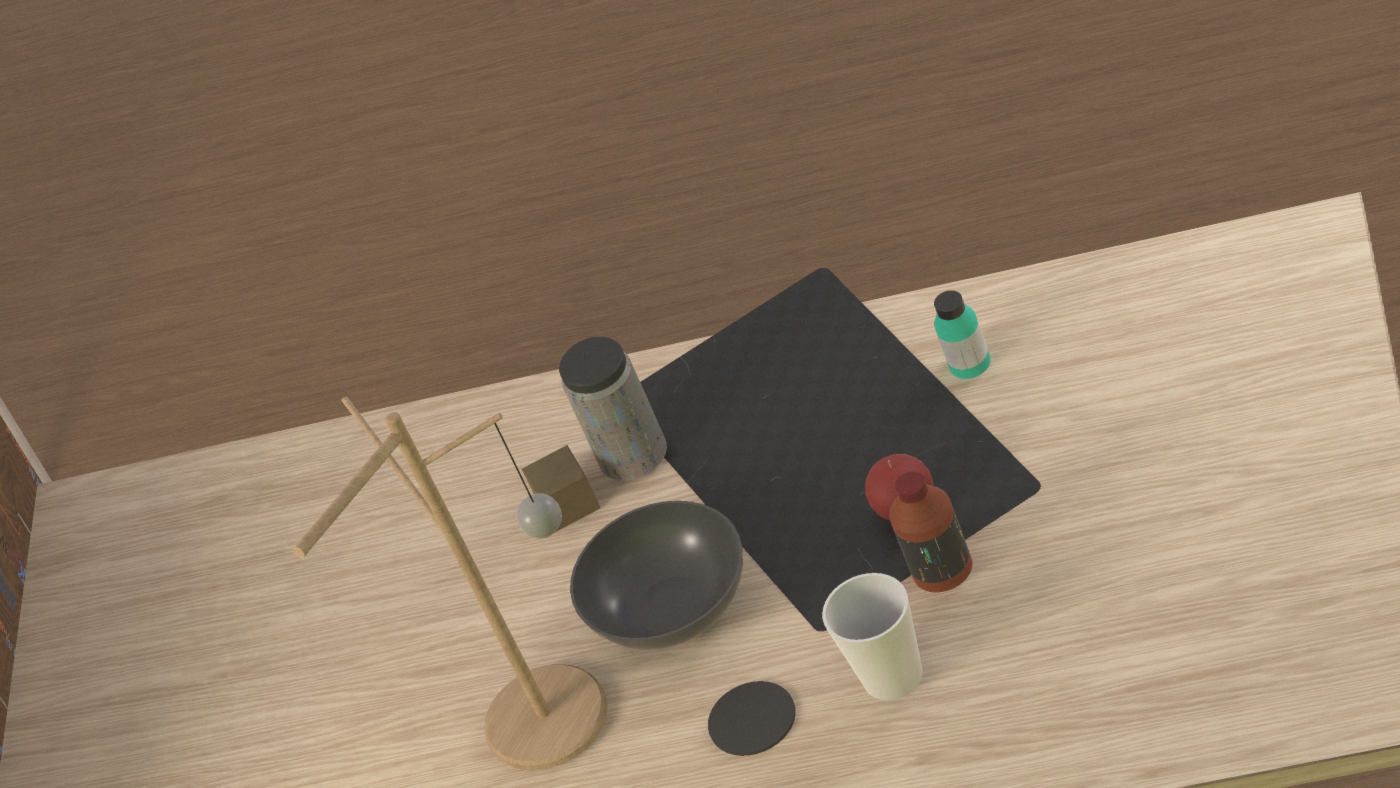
Prompt: Say the depth of the cup located at x=875, y=633.
Response: ~3.89 m

Prompt: Pixel x=936, y=273 and the jar located at x=612, y=408: which one is nearer to the camera?
Response: the jar located at x=612, y=408

Prompt: Compare the depth of pixel x=961, y=342 and pixel x=1006, y=104. Which is farther?
Response: pixel x=1006, y=104

Prompt: How far into the scene is the coaster located at x=751, y=718, counting from the camera?
Response: ~3.90 m

Prompt: does the bottle located at x=960, y=336 sit further than 8.6 m away from the lens
Response: no

